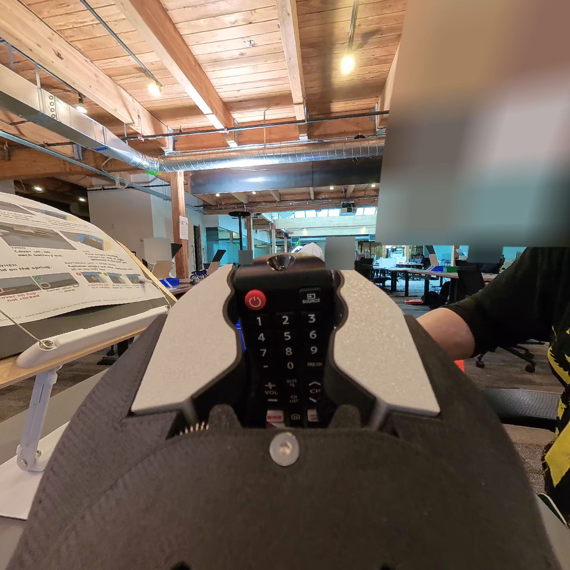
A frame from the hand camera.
1. Please compare pixel 323,22 and pixel 108,114 and say which is nearer to the camera.
(A) pixel 108,114 (B) pixel 323,22
B
2. Along the viewing direction, how far away is pixel 233,66?
(A) 3.0 m (B) 16.3 m (C) 5.3 m (D) 9.3 m
A
3. How far does the camera sit from pixel 42,162?
(A) 9.8 m (B) 4.9 m
B
4. Can you tell me whether pixel 391,560 or pixel 181,76 is closer to the camera?
(A) pixel 391,560 (B) pixel 181,76
A
5. How far apart are pixel 42,162 and pixel 233,66 in real space, point to point?
(A) 8.8 m (B) 4.7 m (C) 16.5 m
B
